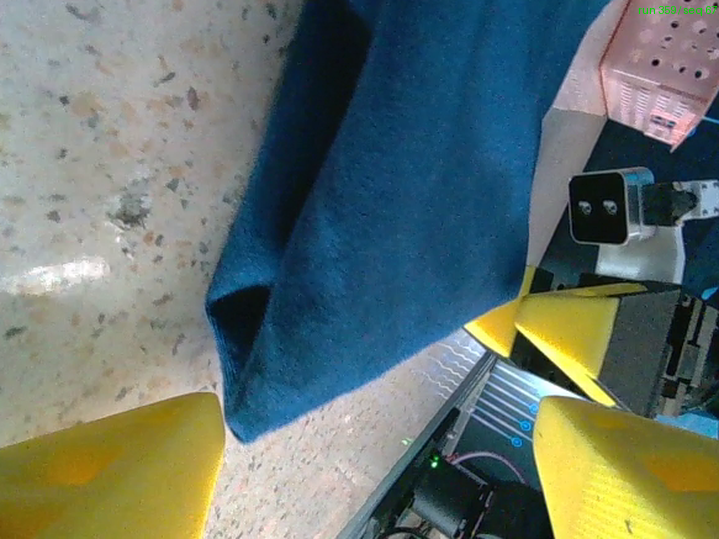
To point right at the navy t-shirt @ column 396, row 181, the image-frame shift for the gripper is up.
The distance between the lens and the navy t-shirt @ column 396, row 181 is 4.2 inches.
